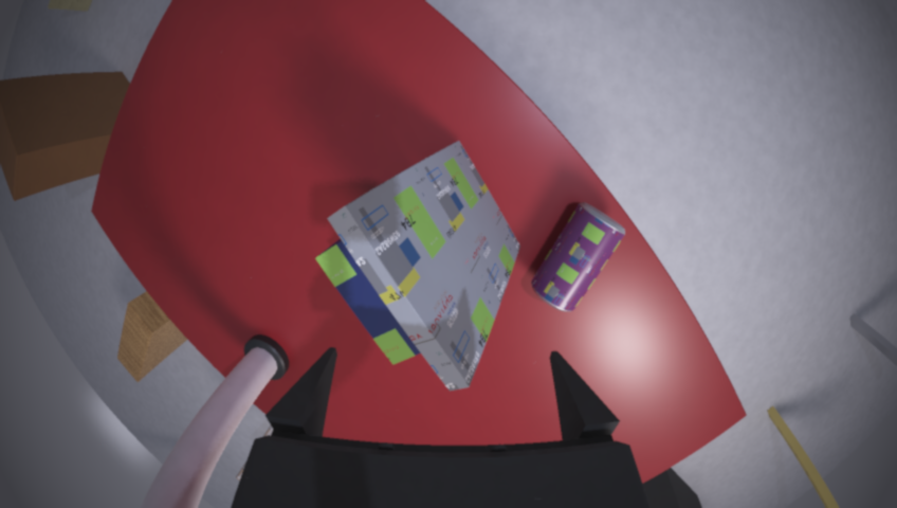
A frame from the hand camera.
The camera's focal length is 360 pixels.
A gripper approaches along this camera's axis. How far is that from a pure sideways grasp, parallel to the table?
approx. 68°
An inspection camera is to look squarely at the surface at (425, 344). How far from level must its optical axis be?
approx. 77°
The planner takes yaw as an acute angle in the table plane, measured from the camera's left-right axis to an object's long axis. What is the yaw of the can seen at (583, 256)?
approx. 64°
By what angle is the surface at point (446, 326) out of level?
approx. 77°
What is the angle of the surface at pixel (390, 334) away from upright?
approx. 90°
